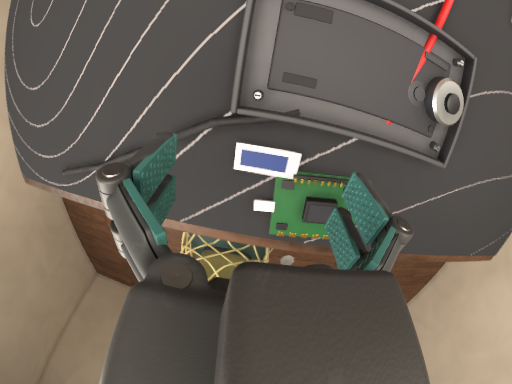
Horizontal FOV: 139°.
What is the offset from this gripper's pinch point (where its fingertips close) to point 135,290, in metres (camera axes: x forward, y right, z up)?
(-0.096, -0.031, -0.027)

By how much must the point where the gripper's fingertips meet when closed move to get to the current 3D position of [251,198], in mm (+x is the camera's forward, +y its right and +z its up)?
(266, -12, -17)

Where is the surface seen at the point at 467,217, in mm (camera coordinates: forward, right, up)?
(376, 595, -72)

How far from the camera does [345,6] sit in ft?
0.661

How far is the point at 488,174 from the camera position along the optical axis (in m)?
0.304

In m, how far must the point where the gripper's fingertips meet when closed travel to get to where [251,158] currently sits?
0.224

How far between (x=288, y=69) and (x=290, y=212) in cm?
25.8

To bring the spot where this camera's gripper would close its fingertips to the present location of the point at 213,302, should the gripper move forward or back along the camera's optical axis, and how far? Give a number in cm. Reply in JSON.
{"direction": "back", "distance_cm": 9.4}

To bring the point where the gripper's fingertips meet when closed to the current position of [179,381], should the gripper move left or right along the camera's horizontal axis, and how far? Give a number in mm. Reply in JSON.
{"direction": "left", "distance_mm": 17}

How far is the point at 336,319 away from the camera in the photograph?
23mm

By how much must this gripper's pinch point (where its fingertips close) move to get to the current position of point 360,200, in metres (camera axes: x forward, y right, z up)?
(-0.022, 0.059, -0.009)

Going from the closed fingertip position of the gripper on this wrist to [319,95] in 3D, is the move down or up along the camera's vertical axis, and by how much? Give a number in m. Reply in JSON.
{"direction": "up", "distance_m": 0.137}

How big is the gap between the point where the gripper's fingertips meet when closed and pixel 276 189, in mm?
248

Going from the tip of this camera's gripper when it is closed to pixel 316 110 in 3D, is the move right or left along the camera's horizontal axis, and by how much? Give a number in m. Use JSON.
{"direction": "right", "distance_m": 0.088}

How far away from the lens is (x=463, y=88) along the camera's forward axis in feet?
0.696

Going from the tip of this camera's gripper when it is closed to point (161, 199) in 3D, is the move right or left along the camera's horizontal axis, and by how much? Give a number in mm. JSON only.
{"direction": "left", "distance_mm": 57}

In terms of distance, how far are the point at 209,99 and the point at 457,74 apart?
455 millimetres

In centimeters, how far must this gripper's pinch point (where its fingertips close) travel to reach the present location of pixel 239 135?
22.5

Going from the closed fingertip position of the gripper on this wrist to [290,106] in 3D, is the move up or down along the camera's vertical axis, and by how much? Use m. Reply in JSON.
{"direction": "up", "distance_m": 0.124}

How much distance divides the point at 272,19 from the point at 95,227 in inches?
85.86
